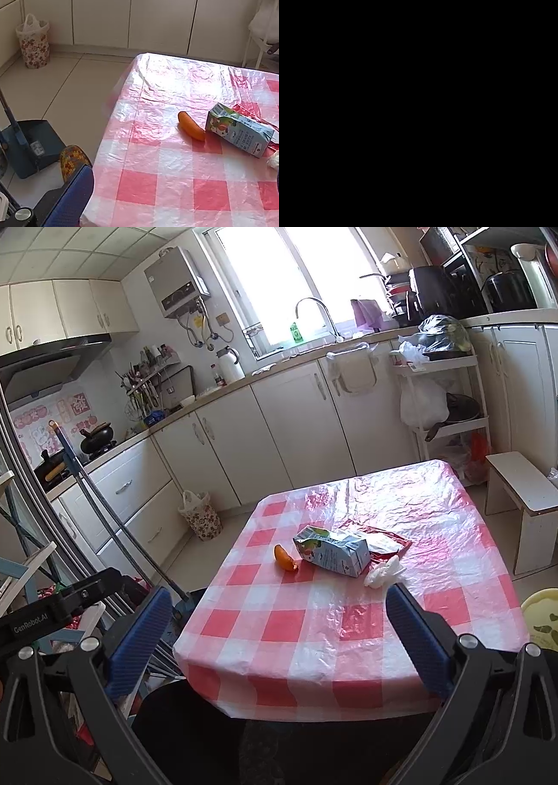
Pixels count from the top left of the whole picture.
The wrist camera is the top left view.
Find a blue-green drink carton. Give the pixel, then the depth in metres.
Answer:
(239, 133), 0.382 metres

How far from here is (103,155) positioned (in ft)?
1.223

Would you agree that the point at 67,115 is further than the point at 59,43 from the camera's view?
No

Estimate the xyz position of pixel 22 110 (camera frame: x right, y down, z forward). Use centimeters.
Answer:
(-59.4, -0.7, 107.6)

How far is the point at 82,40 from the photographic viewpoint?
140.0 cm

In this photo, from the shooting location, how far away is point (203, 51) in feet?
4.362

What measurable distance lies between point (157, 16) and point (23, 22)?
0.866 metres

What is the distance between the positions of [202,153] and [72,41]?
1.274 meters

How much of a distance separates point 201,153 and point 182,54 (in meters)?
1.091

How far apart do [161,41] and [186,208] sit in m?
1.182

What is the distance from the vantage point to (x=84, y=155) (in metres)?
0.742

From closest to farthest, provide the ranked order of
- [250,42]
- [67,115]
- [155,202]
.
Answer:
[155,202]
[67,115]
[250,42]

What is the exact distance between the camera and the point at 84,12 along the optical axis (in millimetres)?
1280

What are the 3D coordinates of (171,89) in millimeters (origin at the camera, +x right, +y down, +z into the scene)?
(72, -53, 521)

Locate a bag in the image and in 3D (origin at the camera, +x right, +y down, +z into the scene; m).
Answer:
[33, 41], at (-0.635, -0.404, 1.225)

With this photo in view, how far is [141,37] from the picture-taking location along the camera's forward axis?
52.93 inches

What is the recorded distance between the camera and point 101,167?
0.353 meters

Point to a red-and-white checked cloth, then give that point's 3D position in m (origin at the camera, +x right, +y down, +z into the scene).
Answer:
(186, 195), at (0.065, 0.121, 0.322)

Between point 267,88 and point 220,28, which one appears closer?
point 267,88

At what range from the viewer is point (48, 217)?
7.8 centimetres
